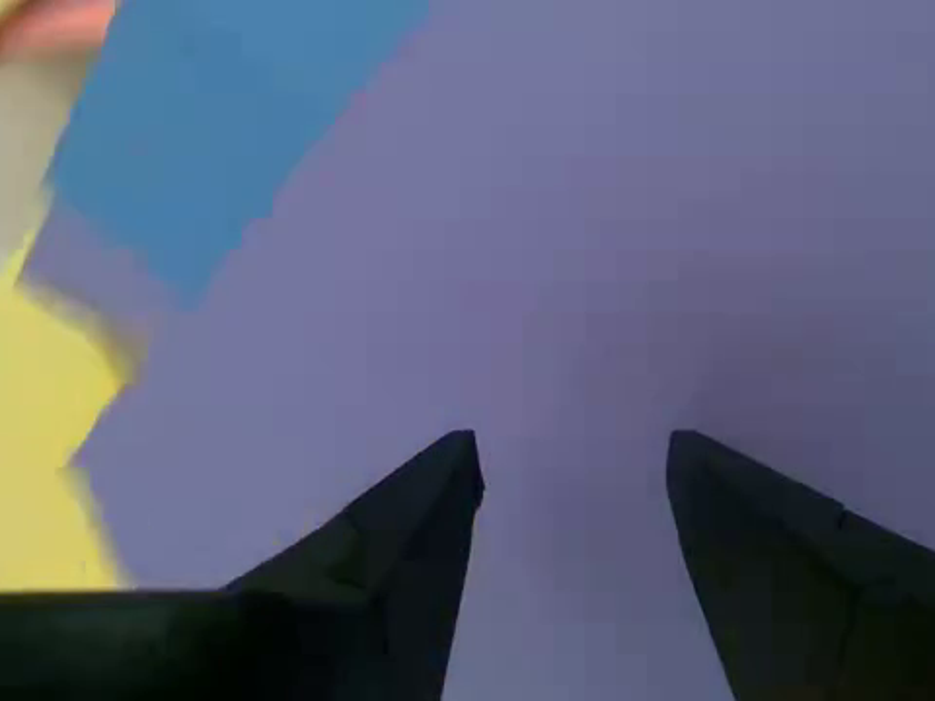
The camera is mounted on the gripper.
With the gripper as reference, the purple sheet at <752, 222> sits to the right.
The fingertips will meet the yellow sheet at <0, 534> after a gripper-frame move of 17.1 centimeters left, 6.6 centimeters down and 6.6 centimeters forward.
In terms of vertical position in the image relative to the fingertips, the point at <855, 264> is further up.
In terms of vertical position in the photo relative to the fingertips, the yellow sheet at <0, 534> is further down.
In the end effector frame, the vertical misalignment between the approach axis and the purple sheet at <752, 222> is 3.7 centimeters up.
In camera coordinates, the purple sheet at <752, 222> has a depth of 11.8 centimeters.
